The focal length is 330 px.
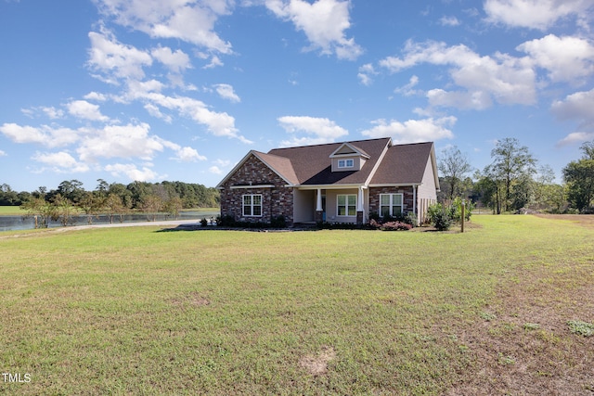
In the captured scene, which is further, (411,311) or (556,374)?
(411,311)

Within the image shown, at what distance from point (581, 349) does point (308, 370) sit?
3.44 metres

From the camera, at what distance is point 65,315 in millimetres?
5480

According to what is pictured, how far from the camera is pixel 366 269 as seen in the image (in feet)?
27.4

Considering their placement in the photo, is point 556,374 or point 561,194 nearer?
point 556,374

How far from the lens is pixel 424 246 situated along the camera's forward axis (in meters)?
12.1

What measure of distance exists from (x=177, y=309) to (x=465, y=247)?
9.95 meters

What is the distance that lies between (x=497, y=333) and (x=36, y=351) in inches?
241

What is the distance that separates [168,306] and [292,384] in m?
3.15

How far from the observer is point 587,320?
493 centimetres

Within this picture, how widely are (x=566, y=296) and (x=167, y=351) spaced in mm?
6647

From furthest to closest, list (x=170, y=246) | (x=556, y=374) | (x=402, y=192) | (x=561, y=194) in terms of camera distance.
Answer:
(x=561, y=194)
(x=402, y=192)
(x=170, y=246)
(x=556, y=374)

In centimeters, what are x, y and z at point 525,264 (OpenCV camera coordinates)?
(585, 171, 853)

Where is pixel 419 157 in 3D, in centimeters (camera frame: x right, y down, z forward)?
(818, -274, 2238)

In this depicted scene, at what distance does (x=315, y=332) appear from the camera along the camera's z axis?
470 cm

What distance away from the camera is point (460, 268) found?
27.1 feet

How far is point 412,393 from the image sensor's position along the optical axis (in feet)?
11.1

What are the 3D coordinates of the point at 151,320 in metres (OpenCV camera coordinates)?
(-2.26, 1.91, 5.20)

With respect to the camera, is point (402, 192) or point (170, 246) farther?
point (402, 192)

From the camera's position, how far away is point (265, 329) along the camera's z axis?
4.82 metres

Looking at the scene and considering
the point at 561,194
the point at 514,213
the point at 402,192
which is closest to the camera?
the point at 402,192

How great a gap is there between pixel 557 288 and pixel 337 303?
4.29m

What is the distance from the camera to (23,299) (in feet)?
21.0
